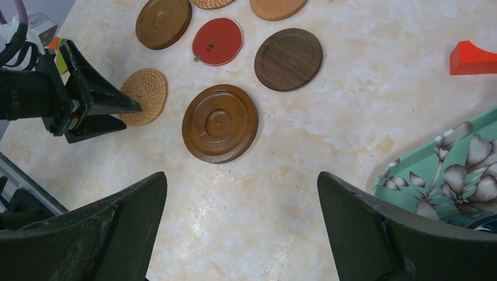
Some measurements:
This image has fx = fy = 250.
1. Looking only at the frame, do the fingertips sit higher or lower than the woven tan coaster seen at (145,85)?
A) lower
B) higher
A) lower
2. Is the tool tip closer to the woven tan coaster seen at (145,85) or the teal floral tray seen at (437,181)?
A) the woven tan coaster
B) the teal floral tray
B) the teal floral tray
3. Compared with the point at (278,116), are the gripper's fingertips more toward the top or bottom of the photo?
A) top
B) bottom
B) bottom
